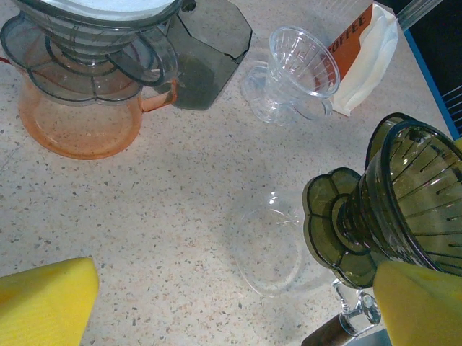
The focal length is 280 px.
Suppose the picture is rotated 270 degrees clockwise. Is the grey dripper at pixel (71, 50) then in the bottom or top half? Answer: Bottom.
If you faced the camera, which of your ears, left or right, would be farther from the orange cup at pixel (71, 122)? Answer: Left.
